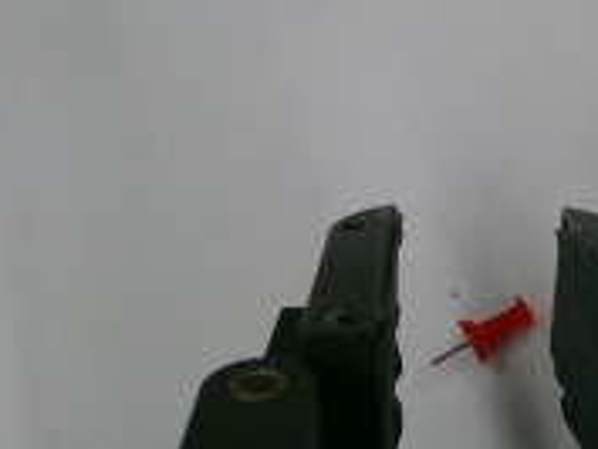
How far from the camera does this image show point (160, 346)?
0.517 ft

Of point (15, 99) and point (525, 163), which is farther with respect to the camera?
point (15, 99)

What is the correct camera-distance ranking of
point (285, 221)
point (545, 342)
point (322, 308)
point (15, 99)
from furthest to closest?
point (15, 99), point (285, 221), point (545, 342), point (322, 308)

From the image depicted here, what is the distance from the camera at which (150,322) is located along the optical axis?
0.523 feet

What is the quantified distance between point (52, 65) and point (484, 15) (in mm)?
102

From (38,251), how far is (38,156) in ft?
0.07

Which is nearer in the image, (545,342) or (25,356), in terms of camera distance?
(545,342)

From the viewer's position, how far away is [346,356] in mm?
75

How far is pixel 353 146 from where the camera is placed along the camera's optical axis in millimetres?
156

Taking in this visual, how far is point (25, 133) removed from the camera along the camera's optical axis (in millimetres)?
180

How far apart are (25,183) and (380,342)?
0.12 metres

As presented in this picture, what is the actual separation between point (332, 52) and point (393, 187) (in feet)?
0.12

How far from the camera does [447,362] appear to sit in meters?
0.14

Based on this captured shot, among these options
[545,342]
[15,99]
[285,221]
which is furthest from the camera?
[15,99]

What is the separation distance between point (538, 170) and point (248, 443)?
0.327ft

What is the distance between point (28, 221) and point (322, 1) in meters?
0.08

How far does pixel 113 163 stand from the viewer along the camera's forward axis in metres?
0.17

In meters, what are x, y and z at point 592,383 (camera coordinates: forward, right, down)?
(0.082, 0.034, 0.019)

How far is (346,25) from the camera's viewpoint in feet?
0.54

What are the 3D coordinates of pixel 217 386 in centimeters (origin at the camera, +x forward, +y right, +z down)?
(7.1, -0.7, 1.5)

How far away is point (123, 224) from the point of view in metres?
0.17

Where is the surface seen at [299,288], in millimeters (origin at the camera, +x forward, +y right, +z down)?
(152, 1, 13)

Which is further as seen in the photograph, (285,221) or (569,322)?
(285,221)
